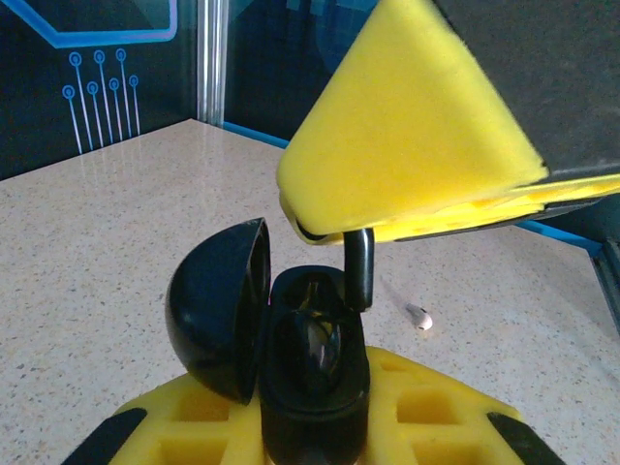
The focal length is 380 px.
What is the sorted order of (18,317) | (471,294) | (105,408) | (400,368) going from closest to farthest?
(400,368), (105,408), (18,317), (471,294)

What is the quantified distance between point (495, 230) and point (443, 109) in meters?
0.55

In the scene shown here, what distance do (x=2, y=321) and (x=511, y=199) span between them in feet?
1.19

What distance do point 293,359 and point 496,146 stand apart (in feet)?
0.15

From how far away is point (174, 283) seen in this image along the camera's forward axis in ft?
0.22

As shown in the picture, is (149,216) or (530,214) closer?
(530,214)

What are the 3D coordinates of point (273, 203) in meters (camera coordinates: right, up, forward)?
(-0.048, 0.037, 0.506)

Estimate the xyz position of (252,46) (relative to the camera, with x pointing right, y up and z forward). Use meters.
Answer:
(-0.104, 0.333, 0.676)

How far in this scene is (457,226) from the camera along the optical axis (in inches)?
3.71

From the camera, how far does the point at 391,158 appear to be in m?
0.06

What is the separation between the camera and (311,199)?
0.07m

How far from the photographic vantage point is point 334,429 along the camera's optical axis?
5.9 cm

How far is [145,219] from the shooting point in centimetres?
43.2

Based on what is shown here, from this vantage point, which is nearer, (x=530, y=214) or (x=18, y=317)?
(x=530, y=214)

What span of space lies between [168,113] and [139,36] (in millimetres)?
138

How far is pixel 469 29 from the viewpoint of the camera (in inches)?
1.98

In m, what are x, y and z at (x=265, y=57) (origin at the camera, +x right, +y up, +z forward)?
(-0.079, 0.314, 0.675)

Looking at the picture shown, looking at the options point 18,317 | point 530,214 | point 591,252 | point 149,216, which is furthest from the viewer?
point 591,252

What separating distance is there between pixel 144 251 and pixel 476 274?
0.37 m

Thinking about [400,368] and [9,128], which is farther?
[9,128]

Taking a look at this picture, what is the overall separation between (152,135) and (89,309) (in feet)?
1.30

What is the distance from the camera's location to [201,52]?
678 mm

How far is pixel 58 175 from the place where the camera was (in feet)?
1.57
